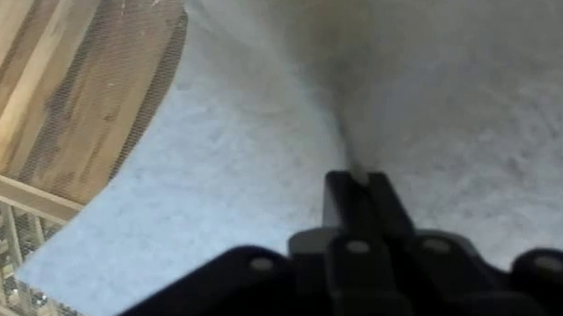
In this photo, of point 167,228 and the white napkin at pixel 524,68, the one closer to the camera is the white napkin at pixel 524,68.
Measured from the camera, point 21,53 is 89 inches away.
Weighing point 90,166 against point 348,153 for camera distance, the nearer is point 348,153.
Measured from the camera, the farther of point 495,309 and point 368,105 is point 368,105.
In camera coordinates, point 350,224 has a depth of 6 inches.
